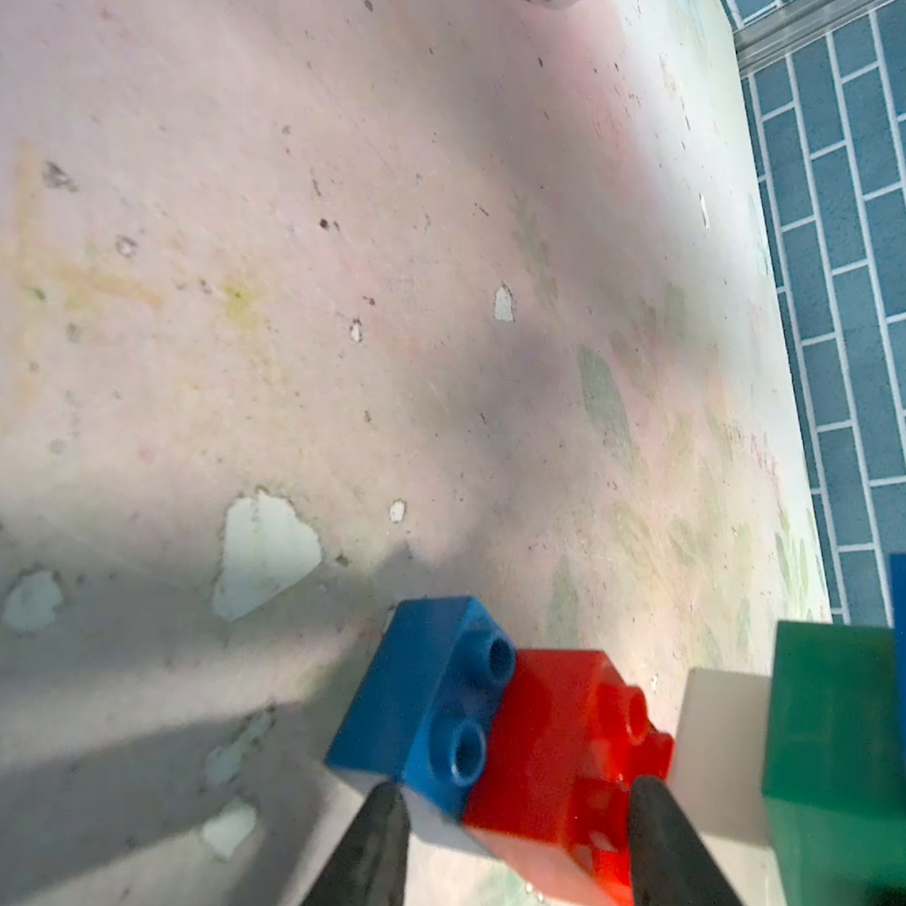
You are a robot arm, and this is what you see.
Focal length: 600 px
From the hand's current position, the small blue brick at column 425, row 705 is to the left.
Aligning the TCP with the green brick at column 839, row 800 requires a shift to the right.
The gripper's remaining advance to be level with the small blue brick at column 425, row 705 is 0.3 inches.
